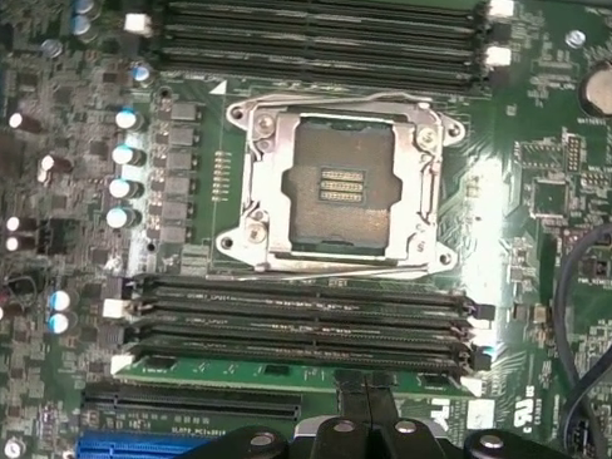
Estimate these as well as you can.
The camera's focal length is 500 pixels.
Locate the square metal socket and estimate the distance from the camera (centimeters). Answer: <337, 182>, 21.3 centimeters
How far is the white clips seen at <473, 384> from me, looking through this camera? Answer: 19.6 centimeters.
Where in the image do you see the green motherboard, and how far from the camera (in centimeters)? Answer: <542, 151>, 21.2 centimeters
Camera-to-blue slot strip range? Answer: 21.3 centimeters.
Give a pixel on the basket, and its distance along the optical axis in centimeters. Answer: I'd need a view that shows the basket, and this one doesn't.
